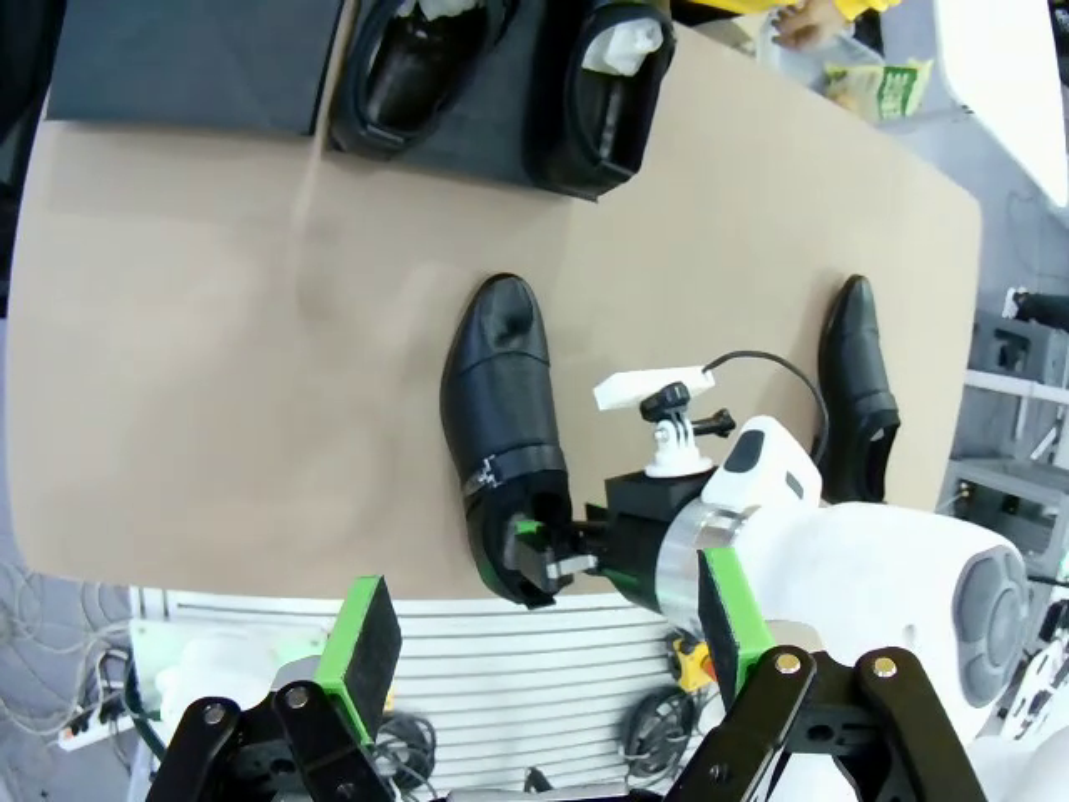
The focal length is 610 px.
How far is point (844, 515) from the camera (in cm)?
24.7
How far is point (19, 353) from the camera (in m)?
0.37
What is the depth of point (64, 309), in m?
0.38
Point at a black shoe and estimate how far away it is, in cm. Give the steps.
Location: (498, 418)
Opposite edges: (451, 450), (557, 434)
Apparent size = √((557 − 451)² + (450 − 434)²) = 107 px
Real size ≈ 8.8 cm
Depth = focal length × real size ÷ apparent size = 610 × 8.8 ÷ 107 = 50.2 cm
